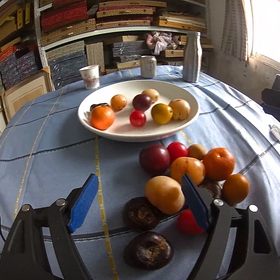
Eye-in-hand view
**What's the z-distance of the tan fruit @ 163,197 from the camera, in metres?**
~0.117 metres

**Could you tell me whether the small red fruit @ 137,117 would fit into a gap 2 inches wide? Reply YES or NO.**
YES

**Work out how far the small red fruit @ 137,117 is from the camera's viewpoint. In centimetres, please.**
~22.3 centimetres

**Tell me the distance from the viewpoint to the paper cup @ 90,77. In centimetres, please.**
~41.1 centimetres

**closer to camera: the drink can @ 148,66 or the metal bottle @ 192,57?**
The metal bottle

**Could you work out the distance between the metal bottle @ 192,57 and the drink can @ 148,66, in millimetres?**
~176 millimetres

